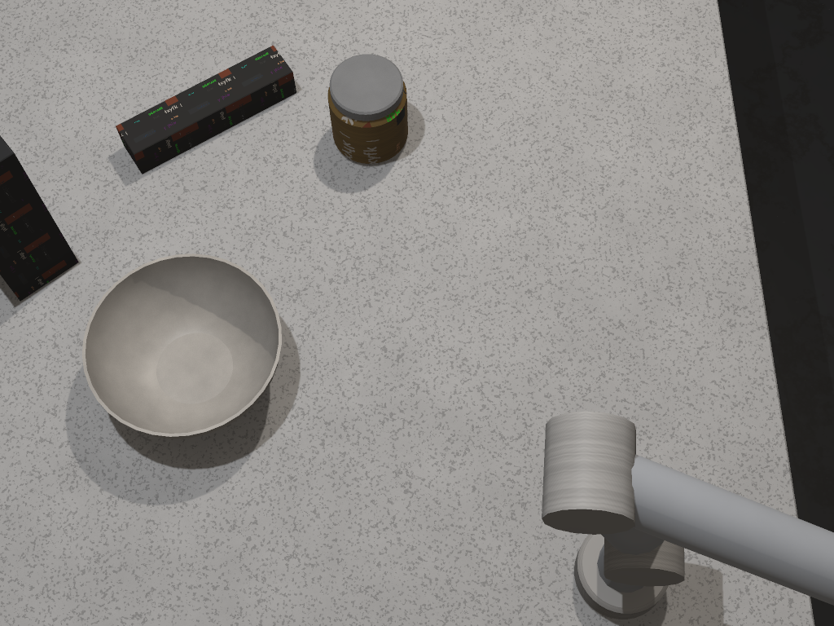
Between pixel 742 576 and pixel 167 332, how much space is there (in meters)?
0.599

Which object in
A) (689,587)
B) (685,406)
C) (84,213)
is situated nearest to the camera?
(689,587)

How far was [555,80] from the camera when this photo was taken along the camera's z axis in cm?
130.7

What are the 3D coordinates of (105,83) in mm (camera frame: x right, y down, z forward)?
(-349, -257, 1313)

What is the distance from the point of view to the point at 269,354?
1.135 m

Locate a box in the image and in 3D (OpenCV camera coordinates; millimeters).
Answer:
(207, 109), at (-223, -216, 1248)

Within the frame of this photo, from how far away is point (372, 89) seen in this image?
119.0cm

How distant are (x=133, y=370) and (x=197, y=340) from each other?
0.225ft

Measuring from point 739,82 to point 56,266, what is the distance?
1401mm

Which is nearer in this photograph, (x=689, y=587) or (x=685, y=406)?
(x=689, y=587)

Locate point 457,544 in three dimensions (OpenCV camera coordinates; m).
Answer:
(0.037, 0.214, 1.087)

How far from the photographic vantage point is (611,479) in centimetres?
78.3

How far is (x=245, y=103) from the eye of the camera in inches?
49.78

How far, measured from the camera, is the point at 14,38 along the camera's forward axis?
1.341m

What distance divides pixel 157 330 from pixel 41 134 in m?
0.284

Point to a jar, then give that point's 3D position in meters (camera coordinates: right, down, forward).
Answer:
(368,108), at (-0.049, -0.205, 1.180)

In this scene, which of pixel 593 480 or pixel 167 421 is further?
pixel 167 421

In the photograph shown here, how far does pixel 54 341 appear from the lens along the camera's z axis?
3.870 feet

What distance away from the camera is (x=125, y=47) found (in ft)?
4.375
